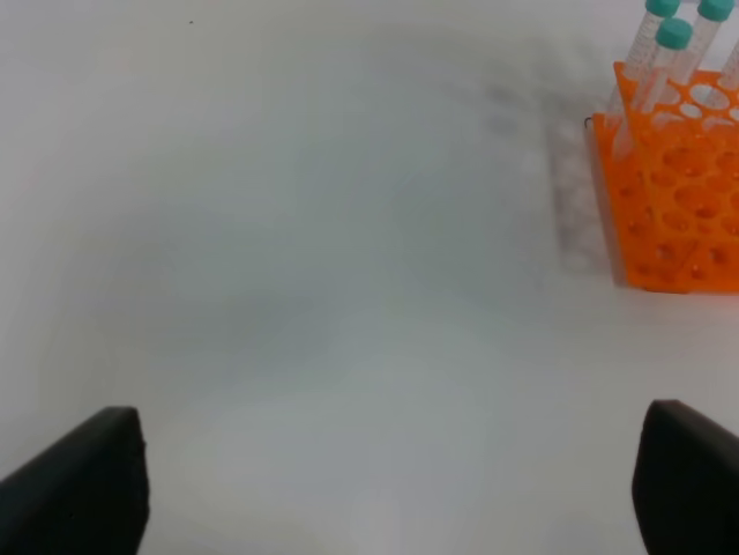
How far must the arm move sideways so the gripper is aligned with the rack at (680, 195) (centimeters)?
right by 18.7cm

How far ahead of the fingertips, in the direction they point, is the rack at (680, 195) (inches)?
12.6in

